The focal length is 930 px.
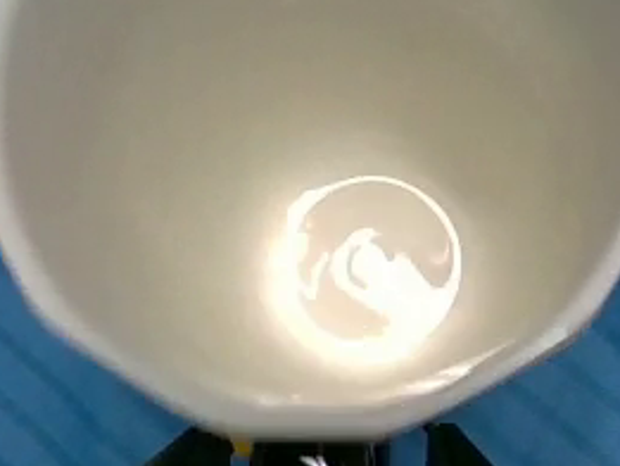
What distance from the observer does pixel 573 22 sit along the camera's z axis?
12.5 centimetres

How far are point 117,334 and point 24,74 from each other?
0.033 m

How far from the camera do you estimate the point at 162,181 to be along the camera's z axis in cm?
13.2

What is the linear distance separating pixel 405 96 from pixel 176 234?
0.133ft

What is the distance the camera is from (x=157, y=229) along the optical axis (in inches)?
5.13

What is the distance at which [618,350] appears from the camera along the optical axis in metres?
0.206

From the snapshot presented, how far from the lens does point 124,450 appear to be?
0.706ft

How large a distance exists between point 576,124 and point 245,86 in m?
0.047

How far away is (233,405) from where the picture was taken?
0.362 ft

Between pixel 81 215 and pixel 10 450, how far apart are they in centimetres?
12.0

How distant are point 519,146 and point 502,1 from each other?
0.021m

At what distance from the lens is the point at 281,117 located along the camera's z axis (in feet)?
0.470

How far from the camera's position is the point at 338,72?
0.467 ft

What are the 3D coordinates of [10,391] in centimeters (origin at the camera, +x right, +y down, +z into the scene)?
(-7.0, 3.7, 22.1)

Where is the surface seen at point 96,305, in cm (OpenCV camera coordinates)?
(-2.5, 0.9, 11.1)

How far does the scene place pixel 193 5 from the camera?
13.0 cm

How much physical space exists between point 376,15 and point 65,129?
0.156 ft

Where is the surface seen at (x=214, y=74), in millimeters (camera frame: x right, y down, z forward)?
(-13, -22, 136)
